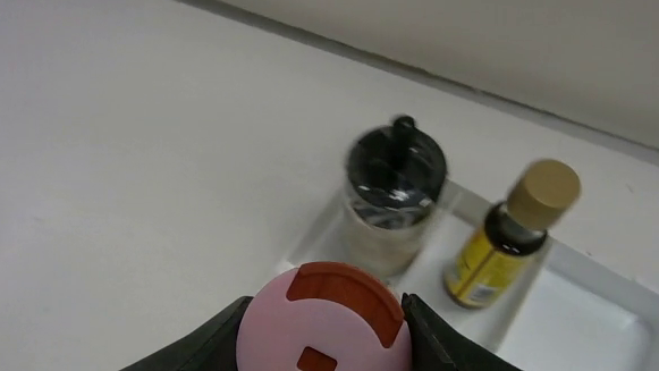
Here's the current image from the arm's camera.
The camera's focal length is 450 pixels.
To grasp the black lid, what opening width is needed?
About 0.058 metres
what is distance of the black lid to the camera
About 0.255 metres
